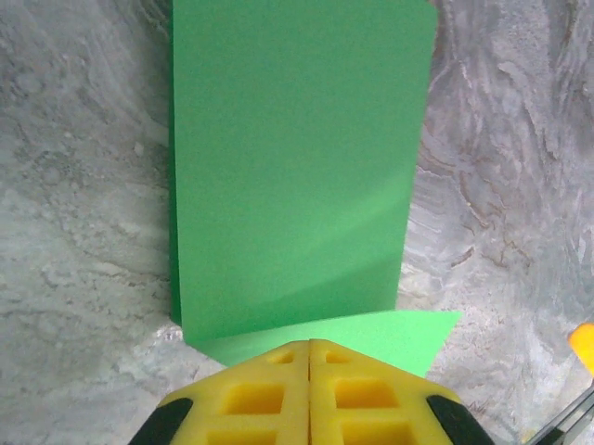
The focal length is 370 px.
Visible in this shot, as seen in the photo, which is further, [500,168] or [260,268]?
[500,168]

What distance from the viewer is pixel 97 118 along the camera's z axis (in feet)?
0.270

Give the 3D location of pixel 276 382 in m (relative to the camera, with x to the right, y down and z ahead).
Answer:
(-0.005, 0.031, 0.070)

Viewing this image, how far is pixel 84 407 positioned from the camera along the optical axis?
92 mm

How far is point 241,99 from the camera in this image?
0.101 m

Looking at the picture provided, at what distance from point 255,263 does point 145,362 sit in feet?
0.135

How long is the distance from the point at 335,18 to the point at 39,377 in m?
0.129

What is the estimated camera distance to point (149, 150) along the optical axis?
3.57 inches

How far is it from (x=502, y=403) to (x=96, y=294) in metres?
0.325

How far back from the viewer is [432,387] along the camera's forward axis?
0.216ft

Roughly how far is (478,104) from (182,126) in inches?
6.09

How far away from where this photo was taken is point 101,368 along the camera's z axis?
0.306 feet

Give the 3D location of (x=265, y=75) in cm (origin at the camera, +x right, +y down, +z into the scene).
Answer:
(-1.0, -4.3, 10.5)

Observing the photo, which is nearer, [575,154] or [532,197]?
[532,197]

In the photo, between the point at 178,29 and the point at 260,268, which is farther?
the point at 260,268

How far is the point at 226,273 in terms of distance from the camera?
10.7 centimetres

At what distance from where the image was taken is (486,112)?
19.0 cm

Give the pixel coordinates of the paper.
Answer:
(292, 167)
